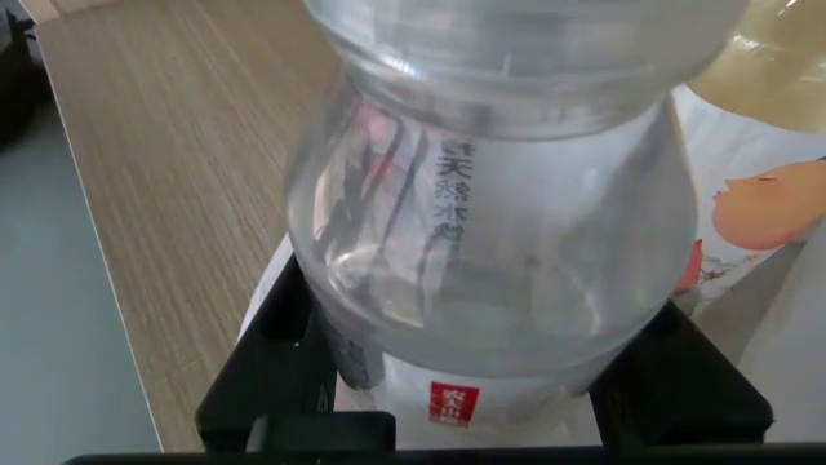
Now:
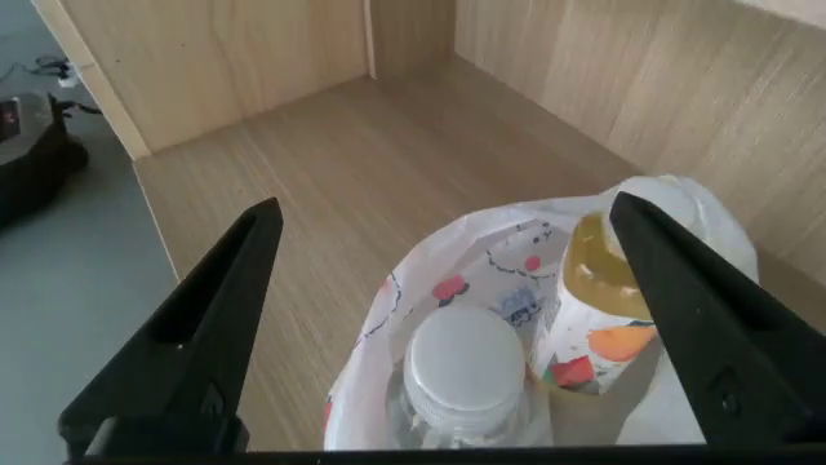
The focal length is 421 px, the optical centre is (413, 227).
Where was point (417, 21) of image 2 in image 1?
out of view
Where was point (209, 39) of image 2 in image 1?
out of view
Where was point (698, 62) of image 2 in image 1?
out of view
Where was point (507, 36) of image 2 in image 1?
out of view
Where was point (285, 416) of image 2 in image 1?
[207, 343]
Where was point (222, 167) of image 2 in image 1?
[154, 31]
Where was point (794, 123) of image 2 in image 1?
out of view
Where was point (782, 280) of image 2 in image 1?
out of view
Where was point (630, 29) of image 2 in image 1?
out of view
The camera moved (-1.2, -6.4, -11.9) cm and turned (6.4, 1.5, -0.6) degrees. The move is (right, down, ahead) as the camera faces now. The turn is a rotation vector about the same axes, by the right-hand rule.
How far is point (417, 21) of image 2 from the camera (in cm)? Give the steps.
Match in image 1: out of view, so can't triangulate
Estimated depth ≈ 57.8 cm
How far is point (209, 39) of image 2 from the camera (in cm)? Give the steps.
Match in image 1: out of view, so can't triangulate
Estimated depth ≈ 46.4 cm
